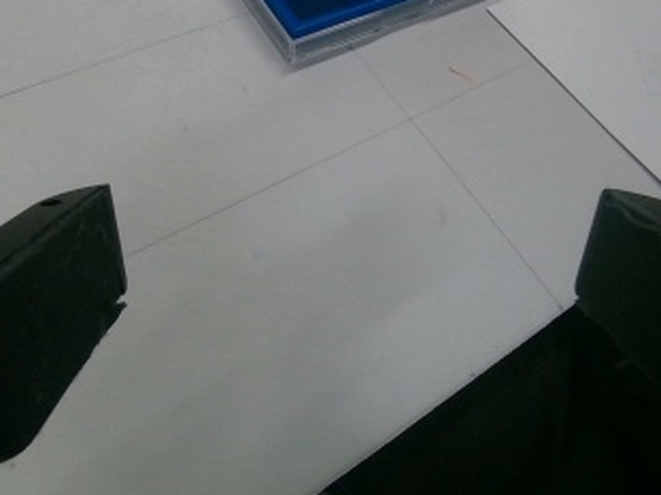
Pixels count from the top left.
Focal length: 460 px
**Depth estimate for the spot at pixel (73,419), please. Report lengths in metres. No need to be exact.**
0.15 m

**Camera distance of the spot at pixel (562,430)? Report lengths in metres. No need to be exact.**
0.17 m

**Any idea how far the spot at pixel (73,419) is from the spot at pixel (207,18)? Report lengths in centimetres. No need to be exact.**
19 cm

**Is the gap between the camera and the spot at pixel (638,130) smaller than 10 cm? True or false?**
false

